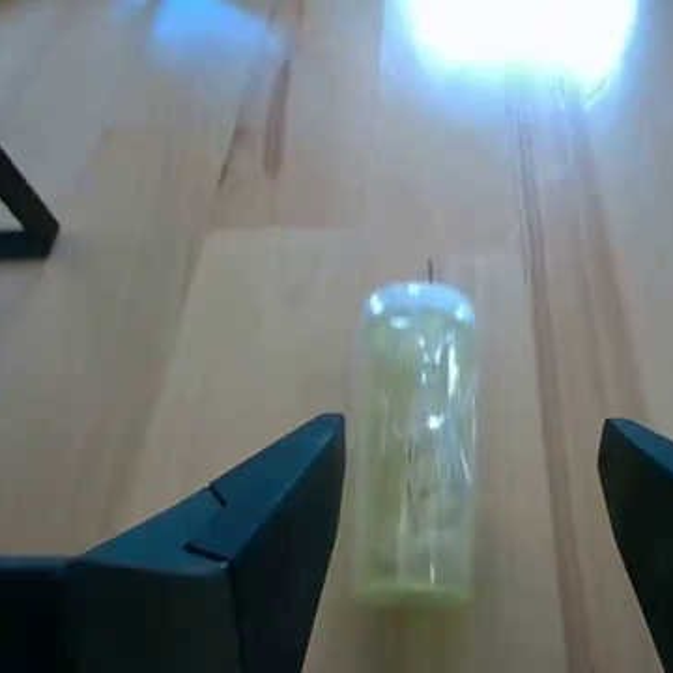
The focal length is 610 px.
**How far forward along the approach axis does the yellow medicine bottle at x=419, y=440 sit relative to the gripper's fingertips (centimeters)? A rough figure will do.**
approximately 2 cm

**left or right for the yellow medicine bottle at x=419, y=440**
left

